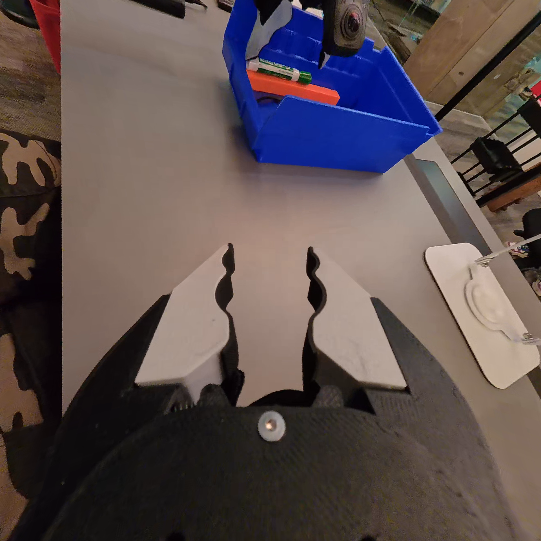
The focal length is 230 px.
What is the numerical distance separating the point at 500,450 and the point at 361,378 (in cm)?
39.5

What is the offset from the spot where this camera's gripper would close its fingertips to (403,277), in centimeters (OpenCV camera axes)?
(20.3, 2.6, 19.3)

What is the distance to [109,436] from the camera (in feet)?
0.168

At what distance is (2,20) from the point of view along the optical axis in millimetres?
1085

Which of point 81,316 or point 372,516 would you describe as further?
point 81,316

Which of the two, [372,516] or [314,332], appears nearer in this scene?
[372,516]

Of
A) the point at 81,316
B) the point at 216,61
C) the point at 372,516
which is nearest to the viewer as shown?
the point at 372,516

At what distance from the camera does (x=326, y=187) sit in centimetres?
36.3

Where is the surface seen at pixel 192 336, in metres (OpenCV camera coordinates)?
(-0.026, 0.022, 0.075)

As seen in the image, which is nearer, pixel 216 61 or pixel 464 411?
pixel 464 411

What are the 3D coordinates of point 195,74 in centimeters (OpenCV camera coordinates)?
(-11.8, -31.0, 36.0)

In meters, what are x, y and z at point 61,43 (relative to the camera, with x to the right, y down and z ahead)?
(-0.266, -0.289, 0.289)

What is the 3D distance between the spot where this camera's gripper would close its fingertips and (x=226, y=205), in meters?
0.156

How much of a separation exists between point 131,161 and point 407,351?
12.40 inches

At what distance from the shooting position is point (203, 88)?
352 millimetres

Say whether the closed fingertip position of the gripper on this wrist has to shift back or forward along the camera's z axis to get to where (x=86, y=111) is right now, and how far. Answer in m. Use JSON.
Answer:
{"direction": "forward", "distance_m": 0.111}

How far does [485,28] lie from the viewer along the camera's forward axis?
2.066m

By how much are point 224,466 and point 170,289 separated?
0.654 feet

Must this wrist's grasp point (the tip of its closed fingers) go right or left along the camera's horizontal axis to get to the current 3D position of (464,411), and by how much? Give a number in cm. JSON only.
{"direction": "right", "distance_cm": 4.8}

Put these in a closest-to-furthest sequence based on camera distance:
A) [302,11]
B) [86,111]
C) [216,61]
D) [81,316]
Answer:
[81,316], [86,111], [302,11], [216,61]

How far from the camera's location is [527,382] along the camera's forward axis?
351 millimetres

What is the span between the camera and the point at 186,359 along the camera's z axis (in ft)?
0.221

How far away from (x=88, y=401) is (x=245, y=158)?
33.1cm

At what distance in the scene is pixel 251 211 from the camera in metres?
0.293

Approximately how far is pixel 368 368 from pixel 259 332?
0.585 ft

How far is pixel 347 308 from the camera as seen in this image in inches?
3.40

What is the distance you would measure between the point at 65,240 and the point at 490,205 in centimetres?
302.0
